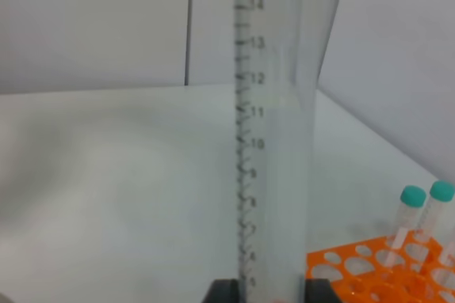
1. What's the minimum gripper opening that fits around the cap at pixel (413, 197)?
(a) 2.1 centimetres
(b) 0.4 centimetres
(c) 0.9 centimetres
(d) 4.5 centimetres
a
